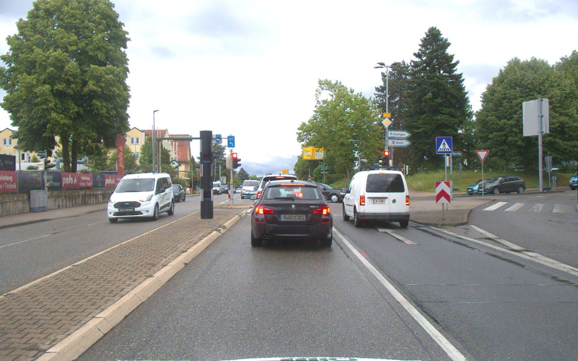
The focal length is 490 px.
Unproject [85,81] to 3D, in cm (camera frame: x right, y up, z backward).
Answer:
(-1788, 781, -4162)

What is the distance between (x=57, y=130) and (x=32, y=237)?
90.0ft

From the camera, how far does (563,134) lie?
59.0 metres

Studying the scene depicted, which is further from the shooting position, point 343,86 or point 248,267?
point 343,86

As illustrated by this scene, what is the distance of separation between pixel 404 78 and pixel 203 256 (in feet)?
241

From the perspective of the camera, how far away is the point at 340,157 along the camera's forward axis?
60682 millimetres

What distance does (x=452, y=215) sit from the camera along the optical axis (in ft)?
63.8

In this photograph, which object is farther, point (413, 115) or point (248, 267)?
point (413, 115)

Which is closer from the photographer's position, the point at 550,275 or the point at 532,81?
the point at 550,275

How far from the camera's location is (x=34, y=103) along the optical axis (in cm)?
3862

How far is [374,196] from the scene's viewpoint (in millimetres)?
15347

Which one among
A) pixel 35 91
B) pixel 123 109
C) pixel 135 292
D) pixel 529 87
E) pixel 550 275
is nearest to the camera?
pixel 135 292

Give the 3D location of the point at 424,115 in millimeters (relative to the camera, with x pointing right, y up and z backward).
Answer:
(17609, 8004, -65428)

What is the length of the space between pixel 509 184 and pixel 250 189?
23290mm

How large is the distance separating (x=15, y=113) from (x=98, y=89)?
22.7 ft

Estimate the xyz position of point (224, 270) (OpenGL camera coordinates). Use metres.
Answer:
(-1.19, -1.52, -8.35)

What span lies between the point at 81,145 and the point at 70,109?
524cm

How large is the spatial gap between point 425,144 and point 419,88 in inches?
294

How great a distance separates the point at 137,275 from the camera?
7201mm

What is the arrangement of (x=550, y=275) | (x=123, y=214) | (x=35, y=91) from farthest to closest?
(x=35, y=91), (x=123, y=214), (x=550, y=275)

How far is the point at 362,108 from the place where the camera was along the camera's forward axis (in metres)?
56.6

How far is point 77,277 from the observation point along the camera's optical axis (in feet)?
22.9

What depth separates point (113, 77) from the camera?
41.7 meters
